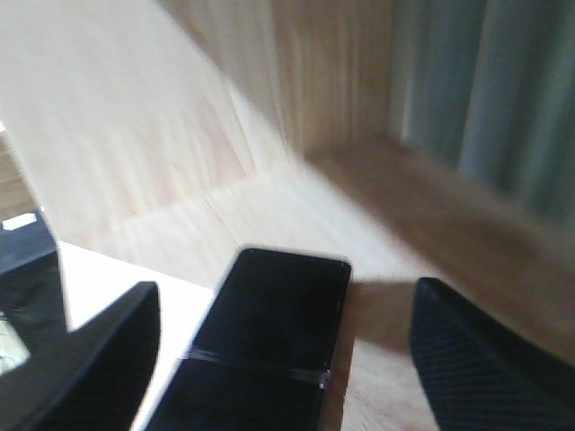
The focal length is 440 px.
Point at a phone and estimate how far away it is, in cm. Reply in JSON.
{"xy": [254, 374], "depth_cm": 23.0}
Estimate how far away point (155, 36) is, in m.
0.29
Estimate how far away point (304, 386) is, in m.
0.22
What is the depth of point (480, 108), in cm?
39.5
